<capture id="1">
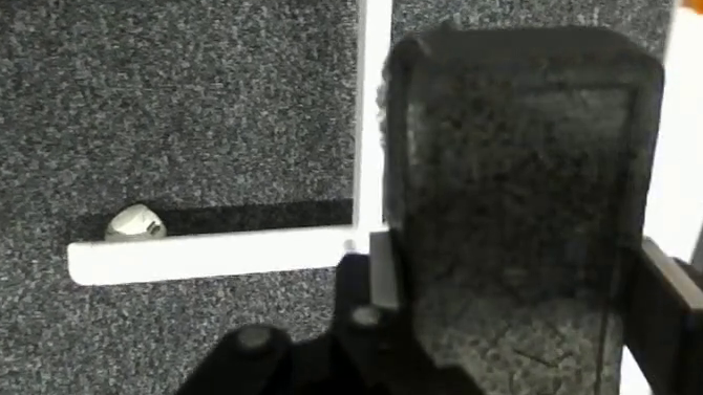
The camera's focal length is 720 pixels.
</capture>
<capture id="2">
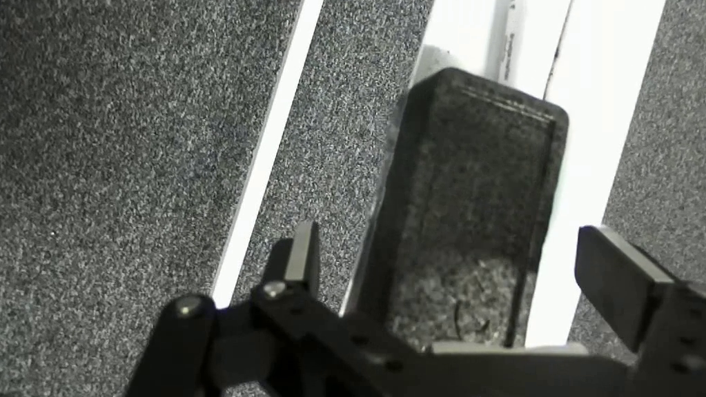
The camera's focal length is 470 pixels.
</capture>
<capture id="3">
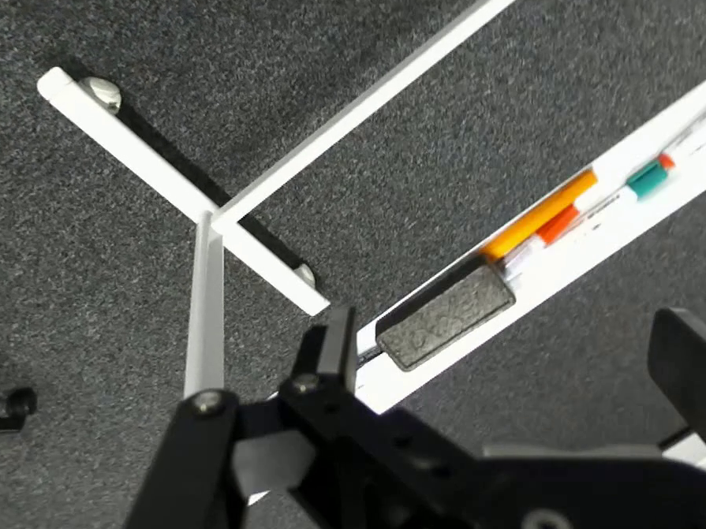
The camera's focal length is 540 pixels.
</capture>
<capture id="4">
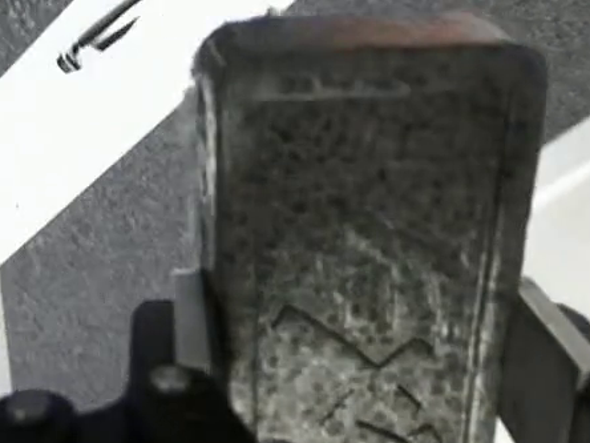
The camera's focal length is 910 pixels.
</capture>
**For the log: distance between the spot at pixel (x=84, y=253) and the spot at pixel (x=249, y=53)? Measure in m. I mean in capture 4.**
1.919

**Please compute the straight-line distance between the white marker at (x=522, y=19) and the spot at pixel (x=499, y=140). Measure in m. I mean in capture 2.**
0.061

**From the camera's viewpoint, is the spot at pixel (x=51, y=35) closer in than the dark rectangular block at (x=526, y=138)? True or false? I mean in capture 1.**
False.

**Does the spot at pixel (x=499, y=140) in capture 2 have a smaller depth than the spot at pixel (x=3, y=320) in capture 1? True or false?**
True.

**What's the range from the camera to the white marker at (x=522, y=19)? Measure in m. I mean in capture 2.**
0.180

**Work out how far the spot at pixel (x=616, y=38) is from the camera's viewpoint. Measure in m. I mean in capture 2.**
0.192

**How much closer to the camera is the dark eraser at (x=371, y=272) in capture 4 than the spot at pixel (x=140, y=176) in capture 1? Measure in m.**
0.845

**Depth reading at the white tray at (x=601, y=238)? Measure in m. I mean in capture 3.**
0.486

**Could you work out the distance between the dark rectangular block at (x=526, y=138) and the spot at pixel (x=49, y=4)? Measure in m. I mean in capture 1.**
0.885

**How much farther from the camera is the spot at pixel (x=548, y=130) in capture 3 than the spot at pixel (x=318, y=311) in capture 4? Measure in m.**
1.162

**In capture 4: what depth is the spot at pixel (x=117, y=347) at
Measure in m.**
2.364

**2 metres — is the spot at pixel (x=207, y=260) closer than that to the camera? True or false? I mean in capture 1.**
True.

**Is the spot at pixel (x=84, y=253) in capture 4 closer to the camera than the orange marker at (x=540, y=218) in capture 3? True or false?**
False.

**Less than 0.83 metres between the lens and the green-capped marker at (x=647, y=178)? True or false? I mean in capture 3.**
True.

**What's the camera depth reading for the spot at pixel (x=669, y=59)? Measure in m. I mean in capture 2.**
1.339

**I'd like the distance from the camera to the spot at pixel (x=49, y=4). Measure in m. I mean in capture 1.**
0.896

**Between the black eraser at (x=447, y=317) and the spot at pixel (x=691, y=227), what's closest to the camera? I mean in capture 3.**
black eraser at (x=447, y=317)

